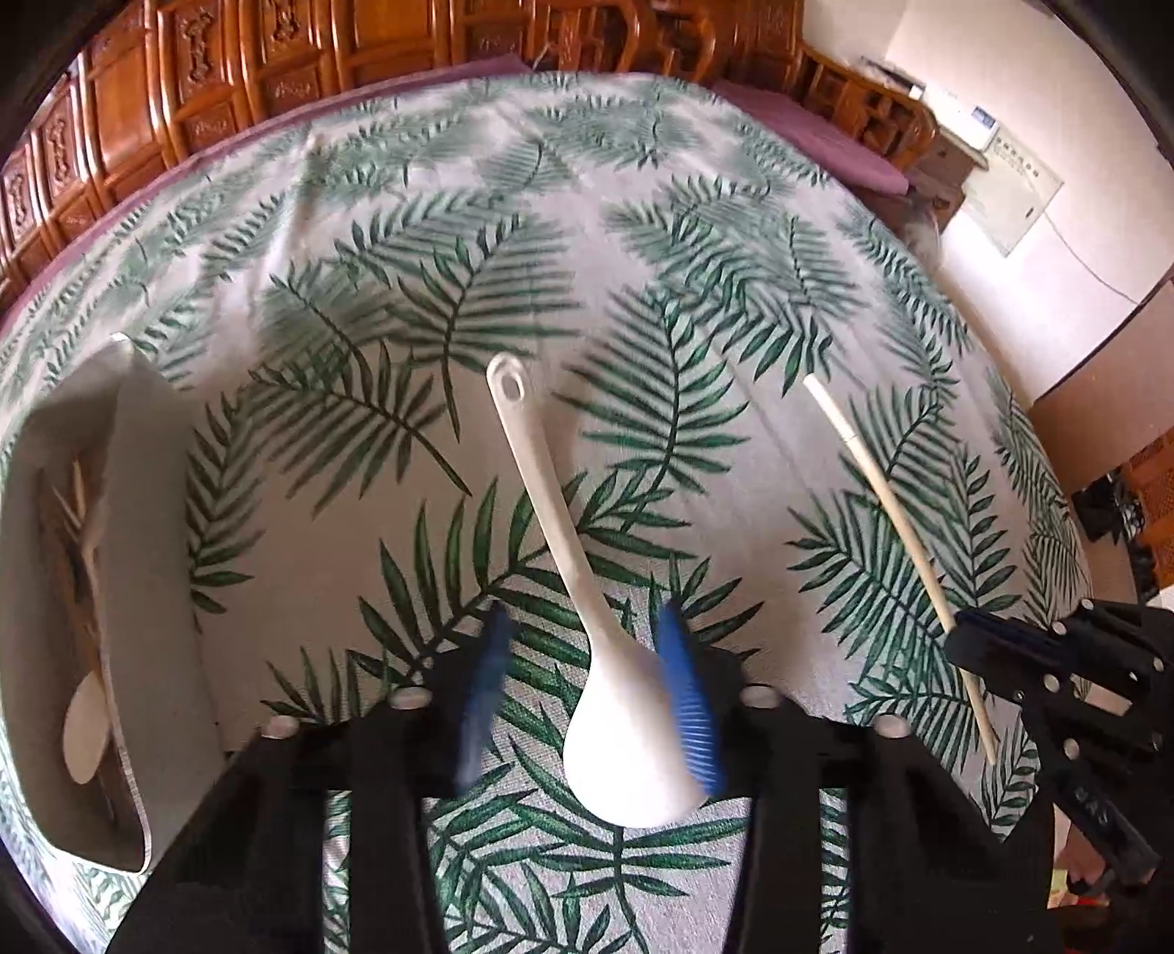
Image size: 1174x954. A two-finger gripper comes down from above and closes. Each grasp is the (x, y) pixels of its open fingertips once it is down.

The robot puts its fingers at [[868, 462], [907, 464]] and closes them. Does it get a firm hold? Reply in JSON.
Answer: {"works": false, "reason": "misses"}

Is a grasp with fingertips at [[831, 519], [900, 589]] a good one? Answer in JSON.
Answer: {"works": false, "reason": "finger_hits_object"}

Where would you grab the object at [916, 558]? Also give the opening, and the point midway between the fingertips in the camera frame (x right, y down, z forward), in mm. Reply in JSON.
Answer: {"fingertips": [[828, 520], [874, 511]], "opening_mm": 29, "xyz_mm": [111, 7, 164]}

